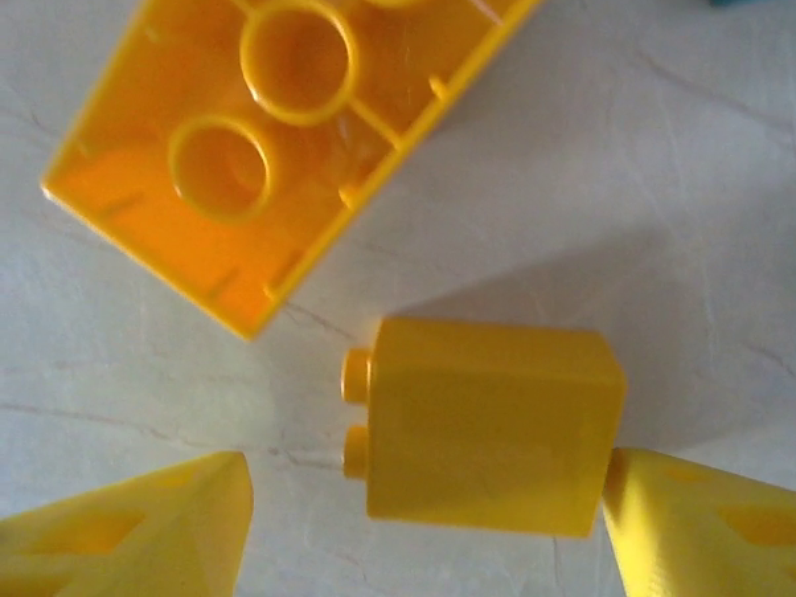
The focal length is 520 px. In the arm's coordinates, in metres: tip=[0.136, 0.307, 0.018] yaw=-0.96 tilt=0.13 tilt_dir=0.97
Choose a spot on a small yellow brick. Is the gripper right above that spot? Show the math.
Small yellow brick: at (483, 425)
Going straight down, the gripper lands at: (425, 477)
Gap right in the image ≈ 0.009 m
Gap up in the image ≈ 0.017 m
Image right, in the arm's axes = (cos(yaw), sin(yaw)) = (cos(-0.96), sin(-0.96)) = (0.574, -0.819)
Image up, in the arm's axes = (-sin(yaw), cos(yaw)) = (0.819, 0.574)
Move = gap right × image right + gap up × image up = 0.009 × (0.574, -0.819) + 0.017 × (0.819, 0.574) = (0.019, 0.002) m
Goal = tip + move = (0.136, 0.307) + (0.019, 0.002) = (0.155, 0.309) m
Distance to move = √(0.019² + 0.002²) = 0.019 m
Lined up (within 0.02 m)? 0.019 < 0.02, so yes
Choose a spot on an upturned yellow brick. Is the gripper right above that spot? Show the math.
Upturned yellow brick: at (292, 109)
Going straight down, the gripper lands at: (425, 477)
Gap right in the image ≈ -0.013 m
Gap up in the image ≈ 0.063 m
Image right, in the arm's axes = (cos(yaw), sin(yaw)) = (cos(-0.96), sin(-0.96)) = (0.574, -0.819)
Image up, in the arm's axes = (-sin(yaw), cos(yaw)) = (0.819, 0.574)
Move = gap right × image right + gap up × image up = -0.013 × (0.574, -0.819) + 0.063 × (0.819, 0.574) = (0.044, 0.047) m
Goal = tip + move = (0.136, 0.307) + (0.044, 0.047) = (0.180, 0.354) m
Distance to move = √(0.044² + 0.047²) = 0.064 m
Lined up (within 0.02 m)? 0.064 ≥ 0.02, so no
